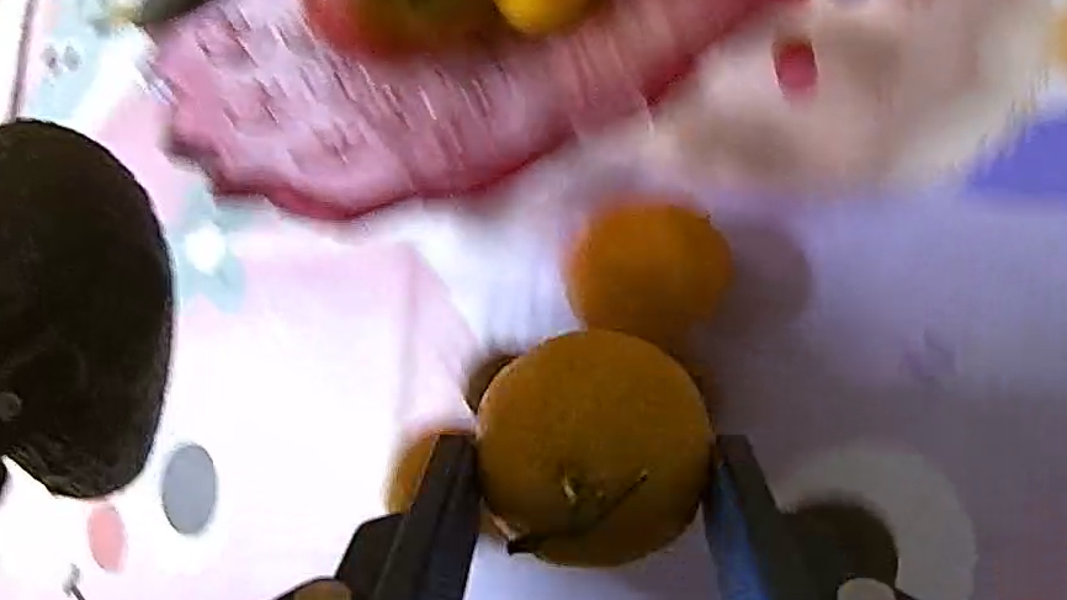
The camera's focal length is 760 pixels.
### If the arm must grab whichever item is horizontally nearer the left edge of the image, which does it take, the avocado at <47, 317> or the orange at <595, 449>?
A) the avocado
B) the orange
A) the avocado

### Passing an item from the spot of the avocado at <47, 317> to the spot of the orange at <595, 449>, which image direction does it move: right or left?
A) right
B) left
A) right

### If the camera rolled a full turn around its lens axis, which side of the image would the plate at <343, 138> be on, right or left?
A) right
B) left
B) left

